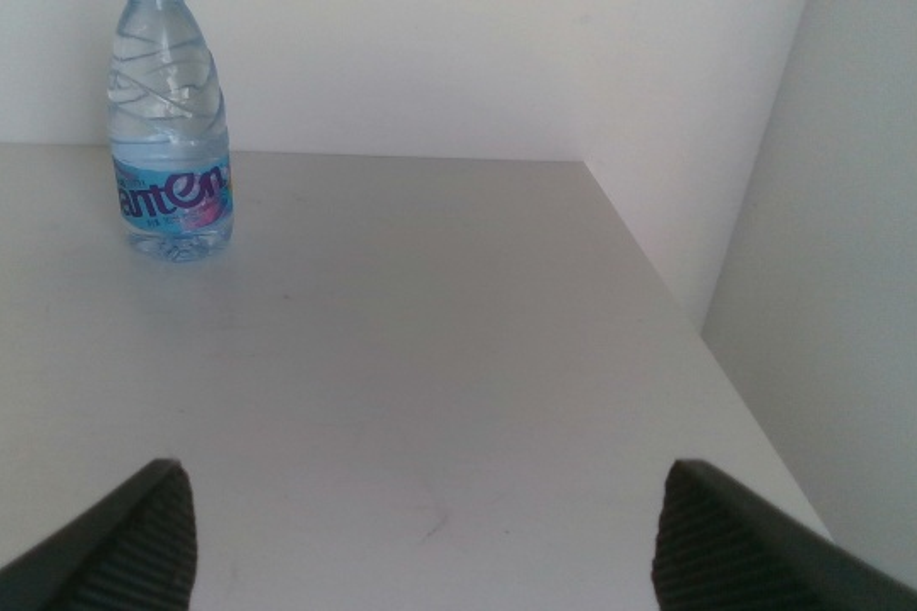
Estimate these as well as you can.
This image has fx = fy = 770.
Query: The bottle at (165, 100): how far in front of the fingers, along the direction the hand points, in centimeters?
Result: 33.5 centimeters
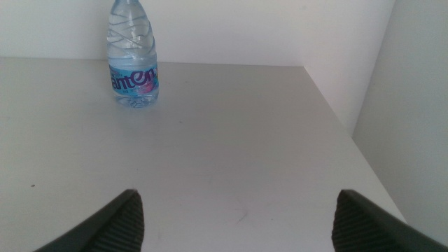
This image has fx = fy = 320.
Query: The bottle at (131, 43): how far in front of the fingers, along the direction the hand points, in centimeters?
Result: 33.5 centimeters
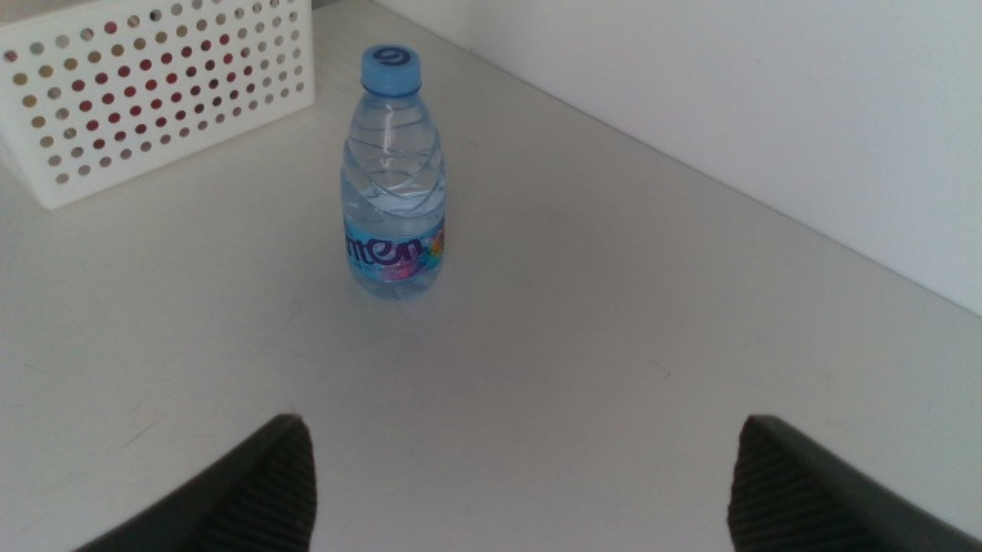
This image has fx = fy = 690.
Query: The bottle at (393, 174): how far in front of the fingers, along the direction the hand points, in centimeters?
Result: 29.8 centimeters
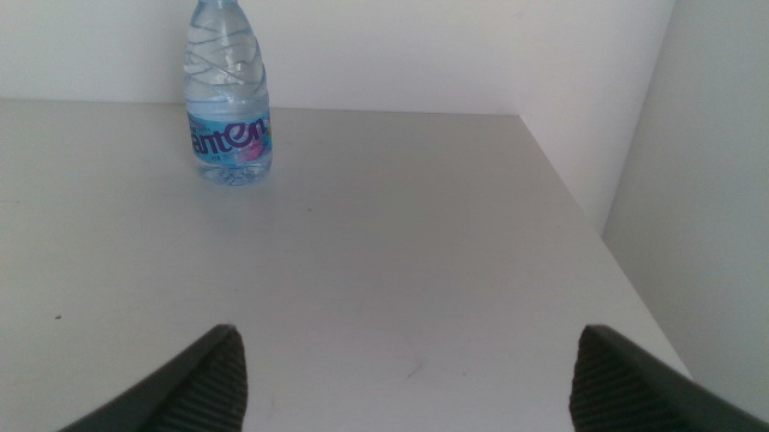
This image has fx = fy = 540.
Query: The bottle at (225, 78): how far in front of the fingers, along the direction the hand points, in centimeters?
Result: 33.6 centimeters
